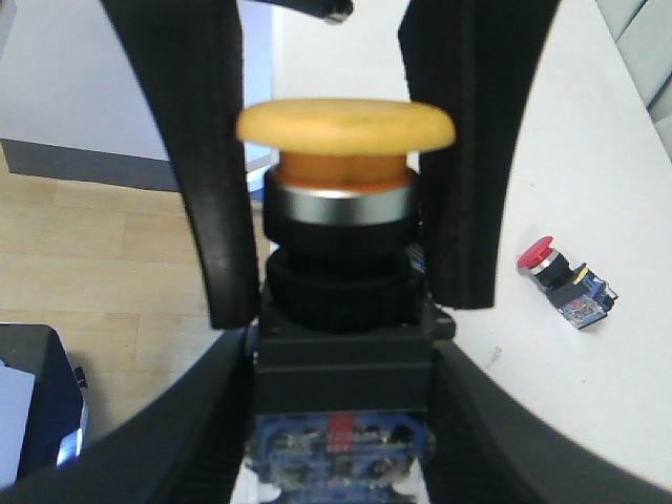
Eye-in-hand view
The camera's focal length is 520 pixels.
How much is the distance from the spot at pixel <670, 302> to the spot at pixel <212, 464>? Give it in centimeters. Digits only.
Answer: 54
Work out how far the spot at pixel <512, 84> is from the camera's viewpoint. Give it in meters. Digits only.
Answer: 0.09
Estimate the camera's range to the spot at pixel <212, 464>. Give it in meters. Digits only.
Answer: 0.08
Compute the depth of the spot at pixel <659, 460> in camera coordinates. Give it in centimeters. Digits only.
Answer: 42
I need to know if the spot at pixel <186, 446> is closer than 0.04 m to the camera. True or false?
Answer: false
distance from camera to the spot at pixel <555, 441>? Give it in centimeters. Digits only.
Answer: 7
